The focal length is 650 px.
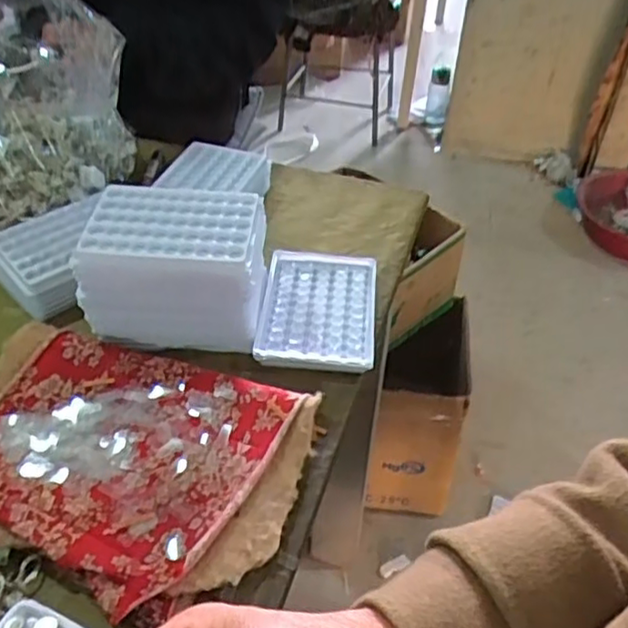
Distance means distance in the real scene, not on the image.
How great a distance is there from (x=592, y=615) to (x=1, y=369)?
1.315 feet

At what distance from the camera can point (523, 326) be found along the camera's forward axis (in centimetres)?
157.1

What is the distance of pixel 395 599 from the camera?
0.26m

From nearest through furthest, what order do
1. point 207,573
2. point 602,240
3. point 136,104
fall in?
point 207,573
point 136,104
point 602,240

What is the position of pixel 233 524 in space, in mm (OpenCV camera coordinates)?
(-49, 129, 398)

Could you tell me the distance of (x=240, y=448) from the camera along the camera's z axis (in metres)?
0.44

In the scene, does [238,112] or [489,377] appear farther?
[489,377]

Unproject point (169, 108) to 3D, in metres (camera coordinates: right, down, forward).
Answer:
(-0.227, -0.323, 1.022)

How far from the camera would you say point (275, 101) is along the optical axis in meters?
2.25

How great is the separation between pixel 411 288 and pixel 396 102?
1.47 metres

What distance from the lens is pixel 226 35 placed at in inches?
34.02

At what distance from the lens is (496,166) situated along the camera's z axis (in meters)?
2.12

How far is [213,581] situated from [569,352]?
1.34 meters

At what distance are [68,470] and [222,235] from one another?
18.8cm

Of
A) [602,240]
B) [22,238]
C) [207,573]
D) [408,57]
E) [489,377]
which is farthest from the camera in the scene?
[408,57]

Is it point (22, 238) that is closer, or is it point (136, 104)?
point (22, 238)

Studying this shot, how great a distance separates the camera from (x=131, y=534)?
391 mm

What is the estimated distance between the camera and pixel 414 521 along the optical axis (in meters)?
1.18

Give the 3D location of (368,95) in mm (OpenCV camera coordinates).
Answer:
(182, -735, 2185)

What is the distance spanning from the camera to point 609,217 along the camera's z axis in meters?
1.81

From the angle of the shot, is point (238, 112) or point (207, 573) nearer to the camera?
point (207, 573)

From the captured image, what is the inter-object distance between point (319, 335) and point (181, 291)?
4.59 inches

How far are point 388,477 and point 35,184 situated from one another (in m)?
0.76
